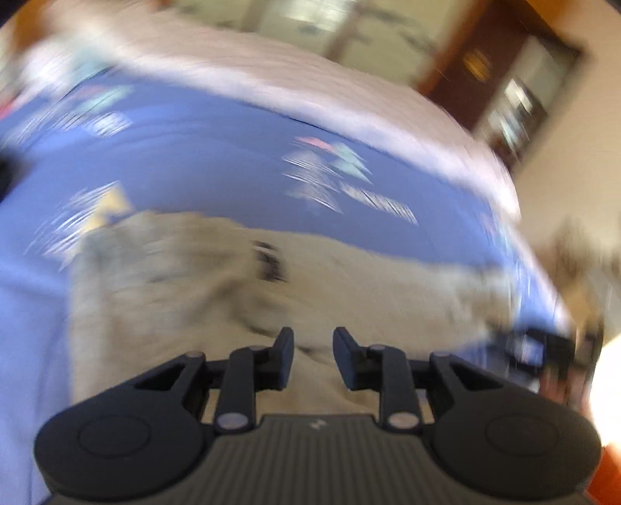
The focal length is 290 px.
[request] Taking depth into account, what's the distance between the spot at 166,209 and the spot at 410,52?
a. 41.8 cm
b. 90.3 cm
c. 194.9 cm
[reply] c.
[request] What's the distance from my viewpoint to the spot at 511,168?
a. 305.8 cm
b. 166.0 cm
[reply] b.
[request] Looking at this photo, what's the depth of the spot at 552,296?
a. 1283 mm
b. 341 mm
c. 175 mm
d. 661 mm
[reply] d.
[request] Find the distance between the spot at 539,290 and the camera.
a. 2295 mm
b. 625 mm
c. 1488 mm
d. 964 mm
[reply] b.
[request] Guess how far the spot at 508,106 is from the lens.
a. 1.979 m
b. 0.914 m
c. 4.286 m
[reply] a.
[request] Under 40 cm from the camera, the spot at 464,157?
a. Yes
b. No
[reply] b.
